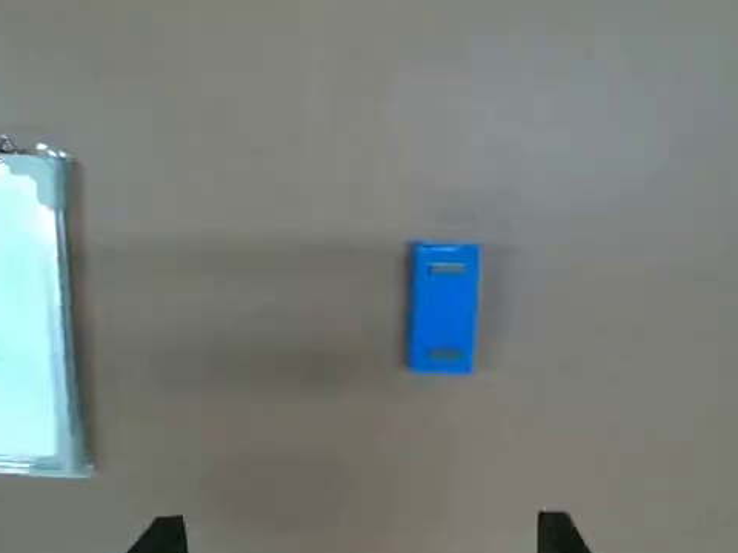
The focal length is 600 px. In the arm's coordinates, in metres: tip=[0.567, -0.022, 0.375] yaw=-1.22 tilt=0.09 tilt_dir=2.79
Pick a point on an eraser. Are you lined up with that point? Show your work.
Eraser: at (443, 307)
Going straight down, the gripper lands at: (413, 301)
Error right in the image ≈ 0.025 m
Error up in the image ≈ -0.006 m
Image right, in the arm's axes = (cos(yaw), sin(yaw)) = (cos(-1.22), sin(-1.22)) = (0.344, -0.939)
Image up, in the arm's axes = (-sin(yaw), cos(yaw)) = (0.939, 0.344)
Move = error right × image right + error up × image up = 0.025 × (0.344, -0.939) + (-0.006) × (0.939, 0.344) = (0.003, -0.026) m
Goal = tip + move = (0.567, -0.022) + (0.003, -0.026) = (0.570, -0.048) m
Length of the move = √(0.003² + (-0.026)²) = 0.026 m
Lined up (within 0.02 m)? 0.026 ≥ 0.02, so no
